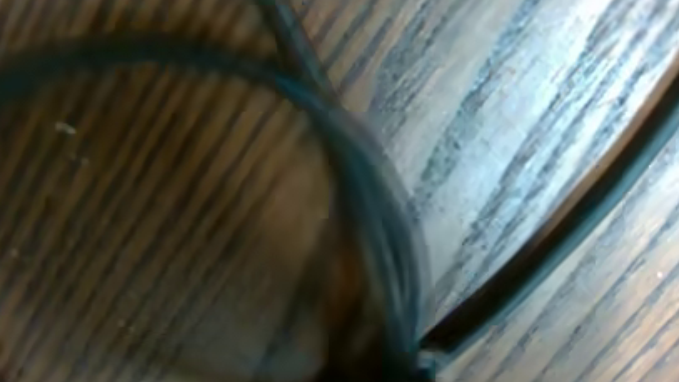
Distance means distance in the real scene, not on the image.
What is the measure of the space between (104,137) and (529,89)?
0.059 meters

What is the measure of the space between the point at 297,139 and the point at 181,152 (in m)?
0.016

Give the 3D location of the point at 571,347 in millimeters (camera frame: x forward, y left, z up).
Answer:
(101, -45, -30)

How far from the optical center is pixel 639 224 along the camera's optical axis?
88 mm

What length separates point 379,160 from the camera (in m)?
0.080

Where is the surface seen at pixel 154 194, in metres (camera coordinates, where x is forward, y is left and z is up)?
(0.080, 0.026, -0.001)

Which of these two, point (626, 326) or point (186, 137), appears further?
point (626, 326)

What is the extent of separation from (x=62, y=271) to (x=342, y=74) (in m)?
0.052

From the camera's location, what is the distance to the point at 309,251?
0.282 ft

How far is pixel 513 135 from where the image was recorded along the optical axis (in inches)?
3.14

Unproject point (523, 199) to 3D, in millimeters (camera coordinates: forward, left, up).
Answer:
(85, -29, -1)

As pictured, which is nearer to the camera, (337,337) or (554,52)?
(554,52)

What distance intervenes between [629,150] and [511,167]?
0.019m

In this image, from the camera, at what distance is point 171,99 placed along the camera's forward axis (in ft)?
0.242

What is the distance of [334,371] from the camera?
0.321 feet

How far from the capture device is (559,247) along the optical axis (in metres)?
0.090

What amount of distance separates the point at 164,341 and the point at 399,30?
63 millimetres

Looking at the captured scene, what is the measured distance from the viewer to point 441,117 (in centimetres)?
7.7

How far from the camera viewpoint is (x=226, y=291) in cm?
8.9

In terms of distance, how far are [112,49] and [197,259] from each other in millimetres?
33
